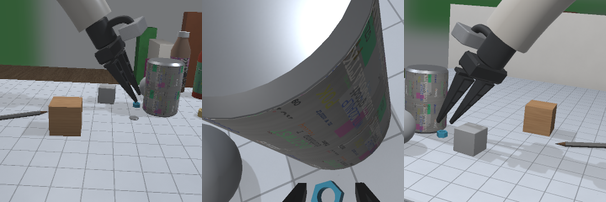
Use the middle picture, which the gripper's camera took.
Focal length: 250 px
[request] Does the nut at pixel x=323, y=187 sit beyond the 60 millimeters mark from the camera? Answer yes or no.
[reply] Yes.
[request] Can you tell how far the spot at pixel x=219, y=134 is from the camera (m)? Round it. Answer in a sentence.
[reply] Looking through the camera, the spot at pixel x=219, y=134 is about 0.15 meters away.
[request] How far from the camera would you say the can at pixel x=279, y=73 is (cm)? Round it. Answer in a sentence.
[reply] The range from the camera to the can at pixel x=279, y=73 is 6 centimeters.
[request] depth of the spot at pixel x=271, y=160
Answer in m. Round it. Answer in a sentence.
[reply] In this image, the depth of the spot at pixel x=271, y=160 is roughly 0.17 meters.
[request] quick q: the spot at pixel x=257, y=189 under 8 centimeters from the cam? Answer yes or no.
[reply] No.
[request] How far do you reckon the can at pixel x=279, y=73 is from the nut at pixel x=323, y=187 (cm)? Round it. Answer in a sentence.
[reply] The can at pixel x=279, y=73 and the nut at pixel x=323, y=187 sit about 11 centimeters from each other.
